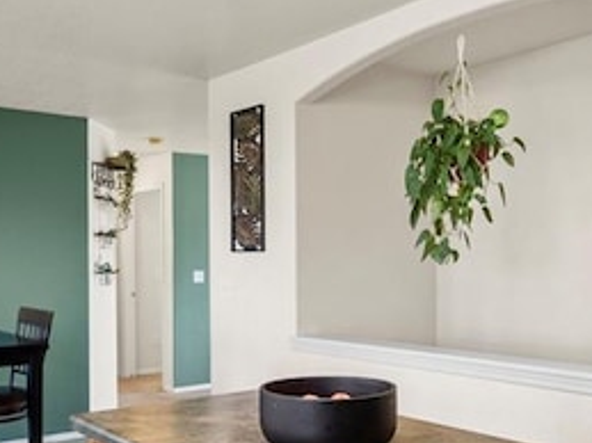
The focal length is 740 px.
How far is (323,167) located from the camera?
13.0ft

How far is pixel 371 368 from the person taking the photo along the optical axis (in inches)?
135

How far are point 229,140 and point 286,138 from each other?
53cm

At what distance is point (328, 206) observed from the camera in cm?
397

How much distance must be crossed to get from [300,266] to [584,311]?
1.38m

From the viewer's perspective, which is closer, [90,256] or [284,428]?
[284,428]

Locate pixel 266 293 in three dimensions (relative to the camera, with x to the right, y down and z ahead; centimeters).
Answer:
(-17, 40, 401)

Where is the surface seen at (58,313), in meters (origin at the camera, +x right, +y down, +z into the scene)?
(-1.76, 0.69, 5.35)

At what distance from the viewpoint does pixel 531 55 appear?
12.9ft

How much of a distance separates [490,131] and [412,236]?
142cm

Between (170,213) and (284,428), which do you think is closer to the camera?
(284,428)

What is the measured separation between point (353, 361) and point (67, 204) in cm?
284

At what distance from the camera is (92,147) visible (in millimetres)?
5594

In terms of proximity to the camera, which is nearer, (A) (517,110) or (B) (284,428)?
(B) (284,428)

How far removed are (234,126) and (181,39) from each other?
716 millimetres

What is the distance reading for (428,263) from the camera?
14.4ft

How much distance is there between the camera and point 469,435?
1.78 metres

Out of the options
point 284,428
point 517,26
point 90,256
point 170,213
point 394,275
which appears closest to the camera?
point 284,428

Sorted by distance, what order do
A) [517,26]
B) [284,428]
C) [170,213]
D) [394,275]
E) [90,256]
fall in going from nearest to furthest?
[284,428], [517,26], [394,275], [90,256], [170,213]

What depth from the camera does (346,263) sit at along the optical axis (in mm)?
4013

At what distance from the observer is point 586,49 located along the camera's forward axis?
12.0 feet

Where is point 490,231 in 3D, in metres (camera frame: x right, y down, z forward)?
(1.03, 0.06, 4.03)

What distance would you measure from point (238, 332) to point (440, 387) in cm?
147
